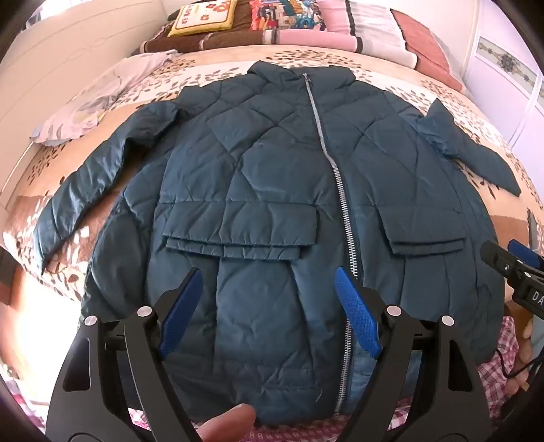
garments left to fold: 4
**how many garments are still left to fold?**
4 garments

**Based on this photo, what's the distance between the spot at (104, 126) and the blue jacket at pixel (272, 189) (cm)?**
52.3 centimetres

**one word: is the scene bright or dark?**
Bright

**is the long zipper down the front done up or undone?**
The front zipper looks done up.

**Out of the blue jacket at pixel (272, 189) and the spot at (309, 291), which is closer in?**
The spot at (309, 291)

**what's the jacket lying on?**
It's spread out on a bed with patterned bedding.

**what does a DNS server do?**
Translates domain names into IP addresses

